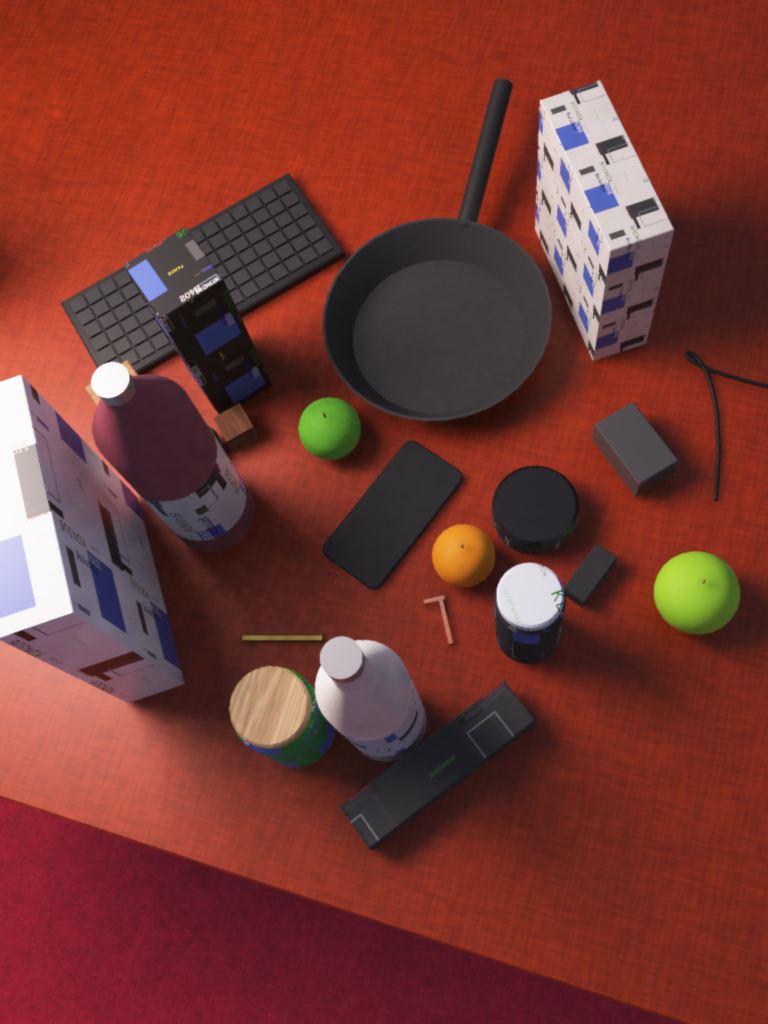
[request] Am I right that the bottle at (370,698) is closer to the camera than the box at (437,765), or not?
[reply] yes
[request] Say the depth of the can at (535,510).
[reply] around 105.2 centimetres
[request] Calculate the distance from the surface at (321,433) to the can at (535,510).
[reply] around 22.7 centimetres
[request] Measure the straight-line distance from the bottle at (370,698) to the box at (437,765).
[reply] around 19.6 centimetres
